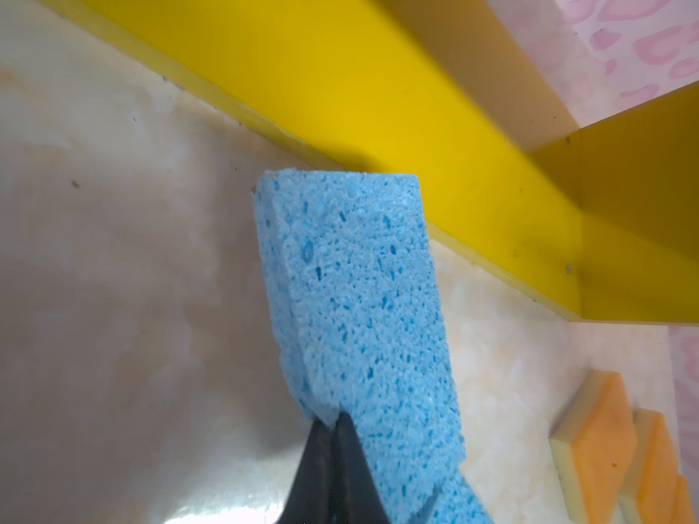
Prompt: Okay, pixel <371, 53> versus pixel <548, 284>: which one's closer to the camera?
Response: Pixel <371, 53>.

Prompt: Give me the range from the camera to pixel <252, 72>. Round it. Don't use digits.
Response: Twelve centimetres.

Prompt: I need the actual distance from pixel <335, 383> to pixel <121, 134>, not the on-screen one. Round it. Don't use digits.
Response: Eleven centimetres.

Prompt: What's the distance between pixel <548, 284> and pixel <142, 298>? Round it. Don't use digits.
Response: Twenty-eight centimetres.

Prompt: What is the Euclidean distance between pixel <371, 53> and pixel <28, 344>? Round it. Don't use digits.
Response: Nineteen centimetres.

